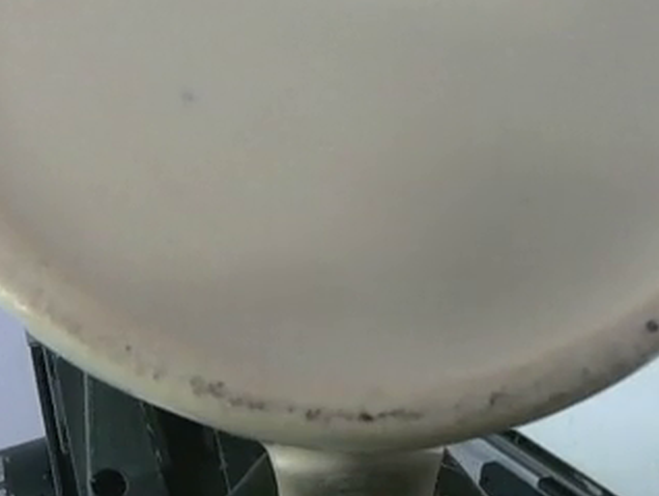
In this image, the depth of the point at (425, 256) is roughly 0.075 m.
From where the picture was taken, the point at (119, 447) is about 0.197 m away.
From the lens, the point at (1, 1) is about 0.081 m away.
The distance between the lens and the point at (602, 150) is 0.078 m.
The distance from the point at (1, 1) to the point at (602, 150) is 0.058 m.
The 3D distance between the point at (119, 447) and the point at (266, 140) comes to 0.139 m.
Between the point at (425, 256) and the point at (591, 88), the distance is 0.023 m.
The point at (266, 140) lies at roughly 0.079 m from the camera.
